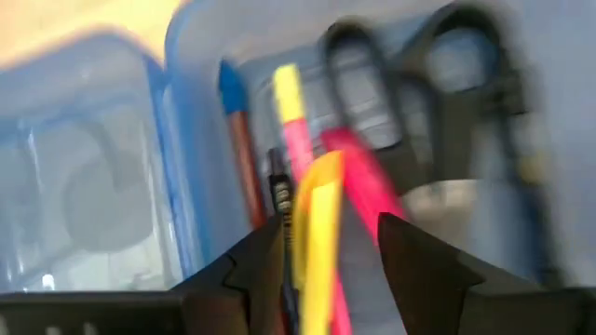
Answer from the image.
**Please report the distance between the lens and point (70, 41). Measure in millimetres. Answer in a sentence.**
The camera is 145 mm from point (70, 41).

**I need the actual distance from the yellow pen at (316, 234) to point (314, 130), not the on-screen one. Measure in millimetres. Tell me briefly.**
Just about 41 mm.

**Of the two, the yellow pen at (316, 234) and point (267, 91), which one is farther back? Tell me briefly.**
Point (267, 91), I'd say.

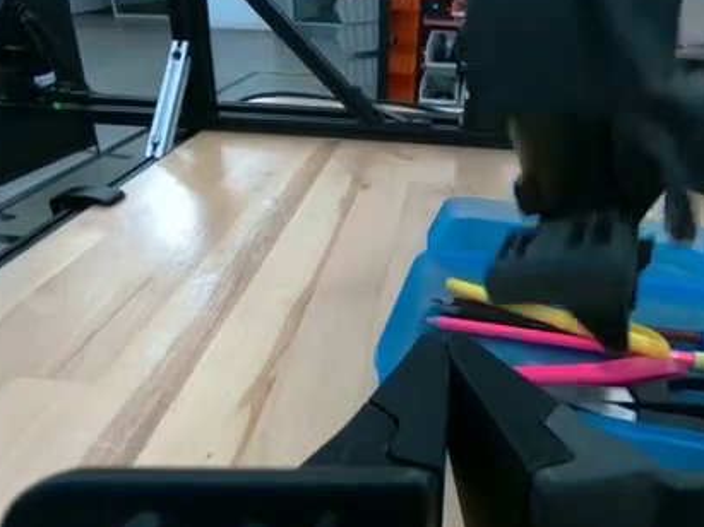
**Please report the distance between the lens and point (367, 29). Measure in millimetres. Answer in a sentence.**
The camera is 2320 mm from point (367, 29).

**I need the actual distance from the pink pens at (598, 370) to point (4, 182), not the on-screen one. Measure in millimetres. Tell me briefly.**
Just about 2681 mm.

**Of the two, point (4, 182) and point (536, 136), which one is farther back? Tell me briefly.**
Point (4, 182), I'd say.

